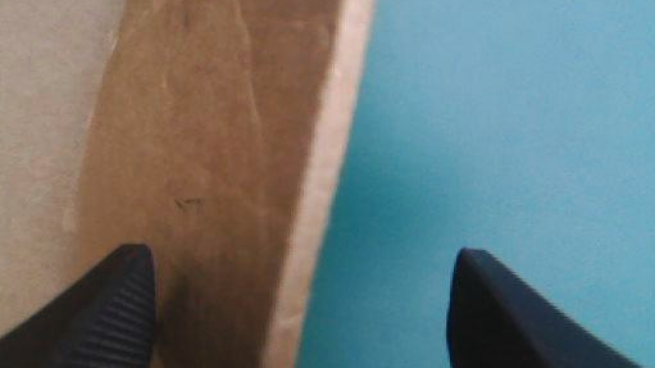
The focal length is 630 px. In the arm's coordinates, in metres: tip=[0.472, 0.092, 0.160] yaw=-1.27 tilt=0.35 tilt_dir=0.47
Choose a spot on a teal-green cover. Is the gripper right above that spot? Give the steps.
Teal-green cover: at (554, 40)
Going straight down, the gripper lands at: (303, 291)
Gap right in the image ≈ 0.069 m
Gap up in the image ≈ 0.058 m
Image right, in the arm's axes = (cos(yaw), sin(yaw)) = (cos(-1.27), sin(-1.27)) = (0.296, -0.955)
Image up, in the arm's axes = (-sin(yaw), cos(yaw)) = (0.955, 0.296)
Move = gap right × image right + gap up × image up = 0.069 × (0.296, -0.955) + 0.058 × (0.955, 0.296) = (0.076, -0.049) m
Goal = tip + move = (0.472, 0.092) + (0.076, -0.049) = (0.548, 0.043) m
Length of the move = √(0.076² + (-0.049)²) = 0.090 m
Lined up (within 0.02 m)? 0.090 ≥ 0.02, so no
